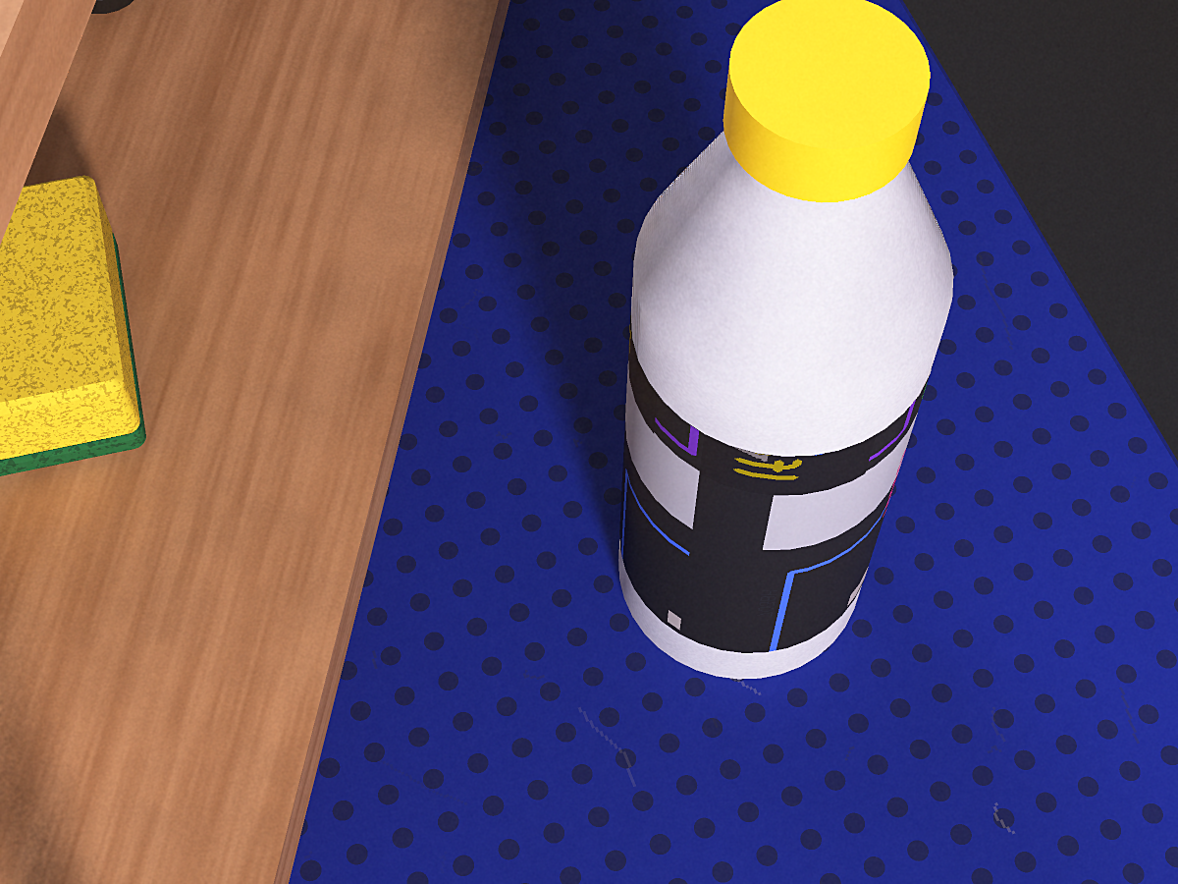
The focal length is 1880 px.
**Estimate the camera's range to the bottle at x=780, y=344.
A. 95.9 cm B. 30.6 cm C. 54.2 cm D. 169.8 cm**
B

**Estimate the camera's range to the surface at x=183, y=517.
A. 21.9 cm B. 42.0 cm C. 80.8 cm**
B

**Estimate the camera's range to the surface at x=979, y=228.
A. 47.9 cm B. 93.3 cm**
A

